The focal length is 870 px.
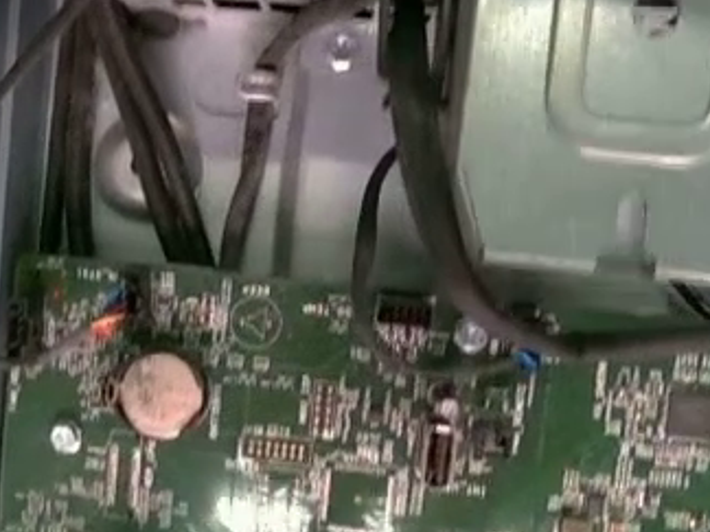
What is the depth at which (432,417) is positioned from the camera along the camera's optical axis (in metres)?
0.20

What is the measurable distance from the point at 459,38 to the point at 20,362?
0.390ft

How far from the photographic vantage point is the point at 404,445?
0.675 feet

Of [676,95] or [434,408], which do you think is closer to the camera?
[676,95]

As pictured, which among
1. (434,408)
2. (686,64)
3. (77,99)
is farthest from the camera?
(77,99)

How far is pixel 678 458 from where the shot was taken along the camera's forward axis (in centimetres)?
20.6

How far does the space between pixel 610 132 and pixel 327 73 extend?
4.23 inches

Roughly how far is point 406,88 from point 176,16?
0.10m

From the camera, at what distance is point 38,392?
0.672ft

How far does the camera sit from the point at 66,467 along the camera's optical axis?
20.5cm

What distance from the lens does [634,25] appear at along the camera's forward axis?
0.12 meters

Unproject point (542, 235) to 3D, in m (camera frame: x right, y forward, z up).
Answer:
(0.025, 0.123, 0.004)

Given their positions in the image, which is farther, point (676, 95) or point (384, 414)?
point (384, 414)

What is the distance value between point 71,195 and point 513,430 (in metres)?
0.12

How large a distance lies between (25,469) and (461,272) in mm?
128

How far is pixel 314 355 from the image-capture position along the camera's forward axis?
0.20 m

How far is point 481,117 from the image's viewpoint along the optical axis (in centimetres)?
12.2

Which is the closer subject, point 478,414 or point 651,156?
point 651,156

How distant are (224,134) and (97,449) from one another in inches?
3.34

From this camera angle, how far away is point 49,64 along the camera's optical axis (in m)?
0.22

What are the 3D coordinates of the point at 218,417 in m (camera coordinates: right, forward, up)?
(-0.033, 0.205, -0.036)

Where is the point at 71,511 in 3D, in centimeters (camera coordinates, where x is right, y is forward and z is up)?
(-7.0, 20.5, -6.0)

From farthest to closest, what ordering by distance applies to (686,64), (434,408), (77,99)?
1. (77,99)
2. (434,408)
3. (686,64)
